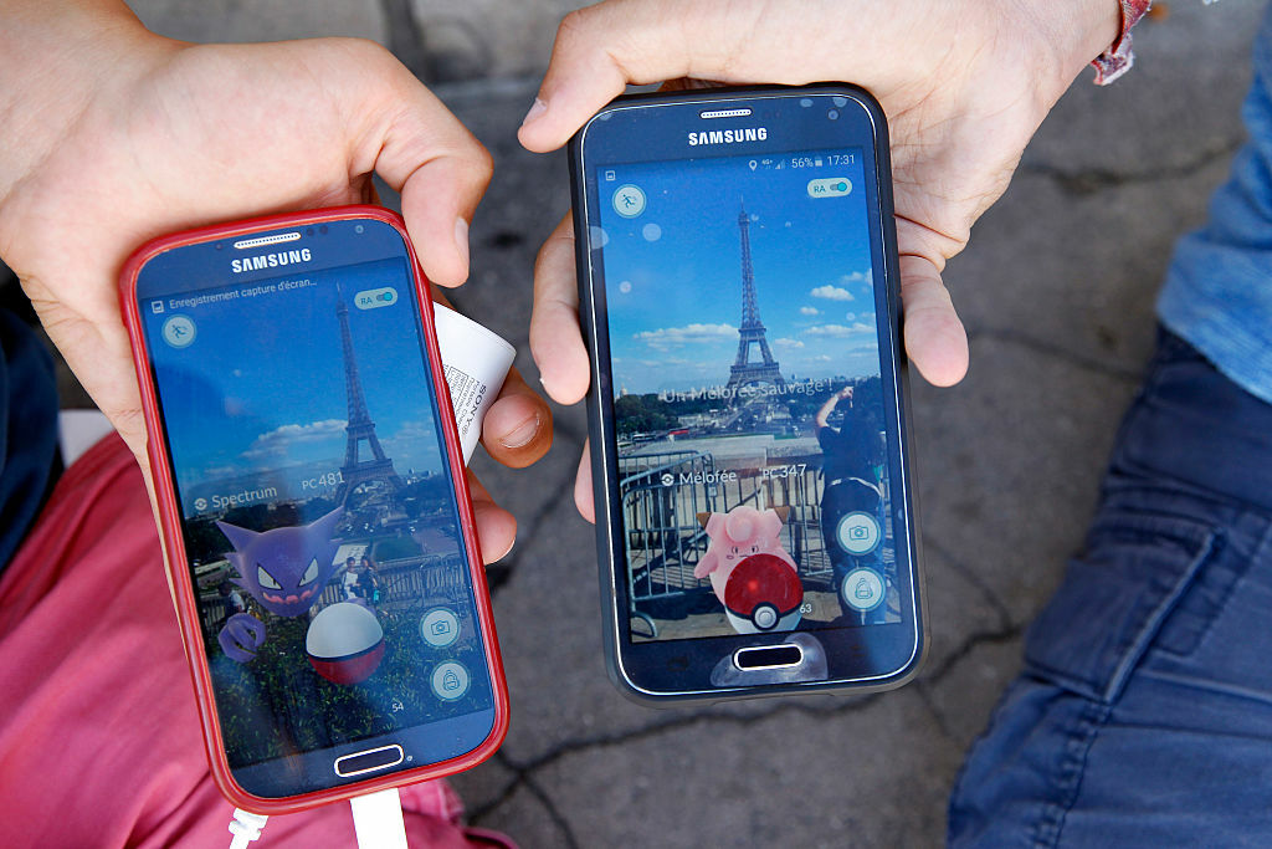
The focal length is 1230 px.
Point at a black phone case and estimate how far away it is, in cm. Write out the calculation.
Pixel: (608, 424)
Endpoints: (726, 699), (745, 88)
Span in the image = sqrt((745 - 726)^2 + (699 - 88)^2) = 611 px
Physical span: about 14.6 cm
Distance = focal length * physical span / span in the image = 1230 * 14.6 / 611 = 29.4 cm
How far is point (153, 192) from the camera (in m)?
0.296
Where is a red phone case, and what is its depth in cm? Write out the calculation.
Pixel: (175, 537)
Endpoints: (231, 226), (359, 792)
Span in the image = sqrt((359 - 231)^2 + (792 - 226)^2) = 580 px
Physical span: about 13.6 cm
Distance = focal length * physical span / span in the image = 1230 * 13.6 / 580 = 28.8 cm
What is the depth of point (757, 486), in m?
0.294
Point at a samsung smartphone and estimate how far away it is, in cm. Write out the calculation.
Pixel: (749, 390)
Endpoints: (724, 91), (770, 691)
Span in the image = sqrt((770 - 724)^2 + (691 - 91)^2) = 602 px
Physical span: about 14.4 cm
Distance = focal length * physical span / span in the image = 1230 * 14.4 / 602 = 29.4 cm
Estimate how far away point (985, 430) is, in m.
0.429
